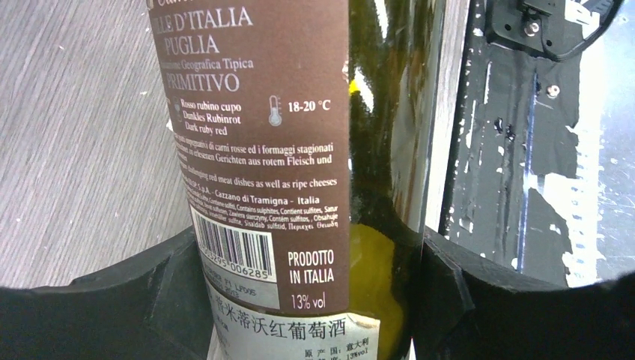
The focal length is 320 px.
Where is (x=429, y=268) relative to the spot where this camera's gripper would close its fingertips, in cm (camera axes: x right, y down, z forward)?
(3.6, 0.8, -5.3)

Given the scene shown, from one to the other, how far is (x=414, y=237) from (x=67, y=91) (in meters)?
0.219

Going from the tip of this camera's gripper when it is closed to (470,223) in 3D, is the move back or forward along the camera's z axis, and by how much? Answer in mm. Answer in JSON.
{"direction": "forward", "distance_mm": 84}

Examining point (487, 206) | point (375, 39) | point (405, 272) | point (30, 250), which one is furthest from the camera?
point (487, 206)

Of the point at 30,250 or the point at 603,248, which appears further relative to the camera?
the point at 603,248

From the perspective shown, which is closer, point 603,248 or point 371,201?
point 371,201

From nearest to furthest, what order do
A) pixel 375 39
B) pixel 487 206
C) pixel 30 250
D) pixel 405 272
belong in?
1. pixel 375 39
2. pixel 405 272
3. pixel 30 250
4. pixel 487 206

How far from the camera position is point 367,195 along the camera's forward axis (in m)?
0.072

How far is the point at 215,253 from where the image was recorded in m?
0.081

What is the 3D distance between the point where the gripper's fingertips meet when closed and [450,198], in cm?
13.1

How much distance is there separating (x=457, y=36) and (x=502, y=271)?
9.49 inches

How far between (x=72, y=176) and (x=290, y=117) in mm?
187

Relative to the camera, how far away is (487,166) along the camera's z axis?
0.804 ft

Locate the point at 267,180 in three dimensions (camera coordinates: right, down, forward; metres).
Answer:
(-0.010, 0.000, 0.066)

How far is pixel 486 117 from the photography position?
0.253 m

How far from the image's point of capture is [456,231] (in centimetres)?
23.0

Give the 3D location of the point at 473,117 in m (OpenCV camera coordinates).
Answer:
(0.122, -0.051, 0.251)

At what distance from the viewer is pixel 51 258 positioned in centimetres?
17.7

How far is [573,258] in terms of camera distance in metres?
0.242

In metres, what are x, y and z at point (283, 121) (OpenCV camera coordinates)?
(-0.006, -0.011, 0.061)

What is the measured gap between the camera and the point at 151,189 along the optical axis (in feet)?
0.638

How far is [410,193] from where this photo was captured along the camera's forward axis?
0.081m

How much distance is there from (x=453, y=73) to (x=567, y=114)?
0.349 feet

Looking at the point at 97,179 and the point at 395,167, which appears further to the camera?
the point at 97,179

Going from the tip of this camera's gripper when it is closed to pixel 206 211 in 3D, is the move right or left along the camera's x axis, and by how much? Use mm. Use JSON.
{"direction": "left", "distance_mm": 24}

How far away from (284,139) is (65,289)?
1.90 inches

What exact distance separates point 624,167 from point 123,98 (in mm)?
387
